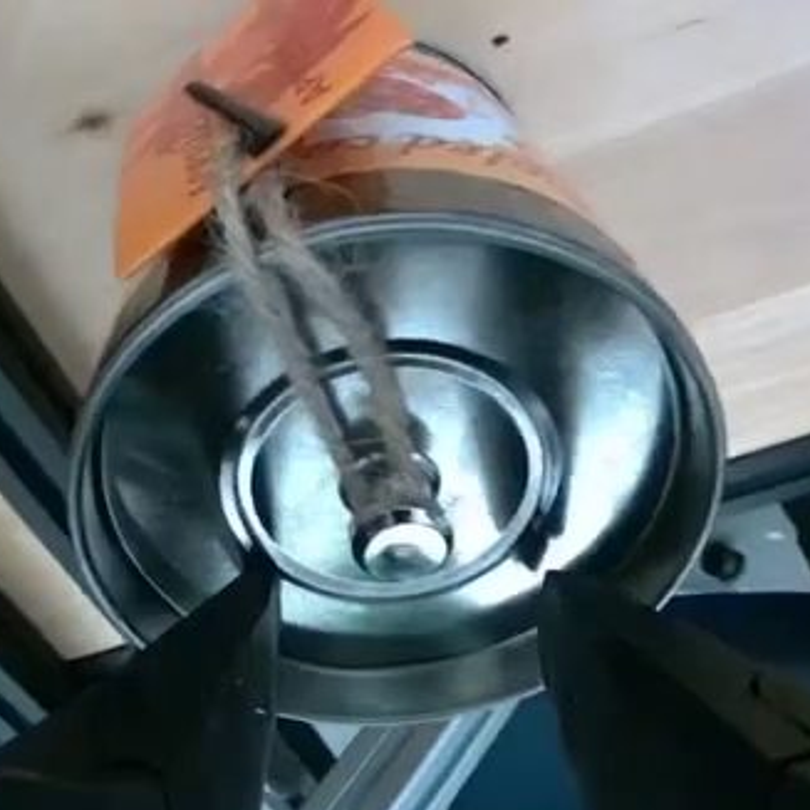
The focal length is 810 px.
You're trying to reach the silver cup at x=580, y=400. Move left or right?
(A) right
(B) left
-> (A) right
